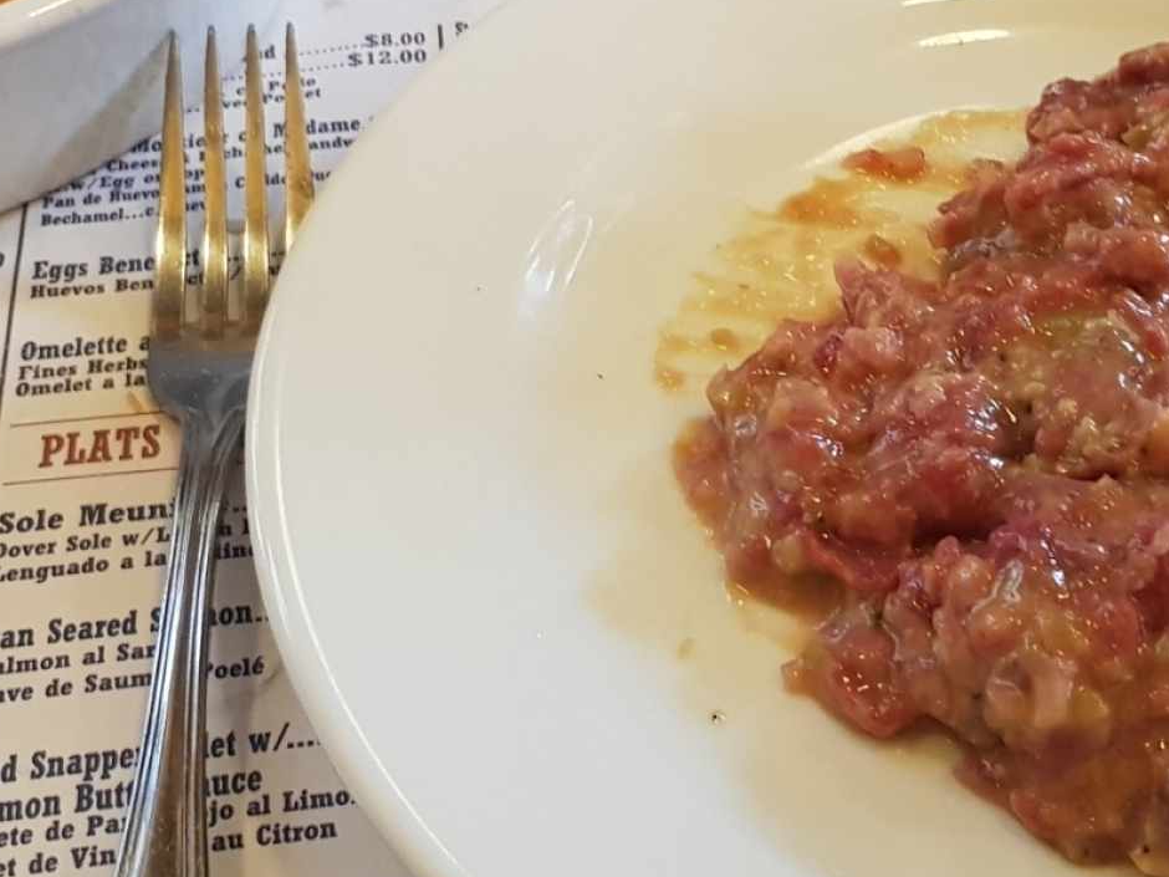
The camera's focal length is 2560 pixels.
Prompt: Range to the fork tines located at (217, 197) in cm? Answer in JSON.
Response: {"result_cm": 40}

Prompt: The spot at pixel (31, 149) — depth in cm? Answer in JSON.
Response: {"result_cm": 41}

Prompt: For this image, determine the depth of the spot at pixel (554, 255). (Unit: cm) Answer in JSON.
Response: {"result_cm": 39}

